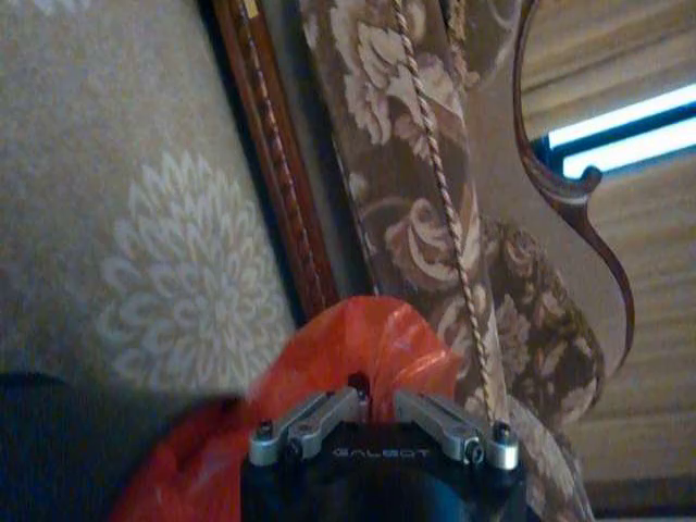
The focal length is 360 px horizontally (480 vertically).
What's the camera depth reading for the point at 225,340? Roughly is fine. Say it as you would aloud.
Answer: sixty-six centimetres
Who's closer to the camera, the point at 564,26 or the point at 26,27?
Answer: the point at 26,27
how far the point at 315,125 from the point at 26,27
Roughly is fine. Say it as you would aloud.
Answer: forty-one centimetres
In this image, is the point at 209,133 over 30 centimetres away from the camera? Write 1 for yes and 0 for no.
Answer: 1
